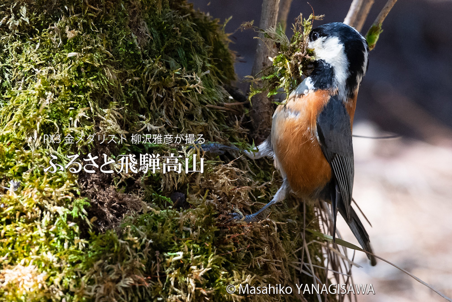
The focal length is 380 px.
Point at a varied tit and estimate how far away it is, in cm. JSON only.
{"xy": [322, 127], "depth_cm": 18.9}
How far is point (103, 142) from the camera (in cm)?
16.9
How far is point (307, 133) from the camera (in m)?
0.189
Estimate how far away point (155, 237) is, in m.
0.153
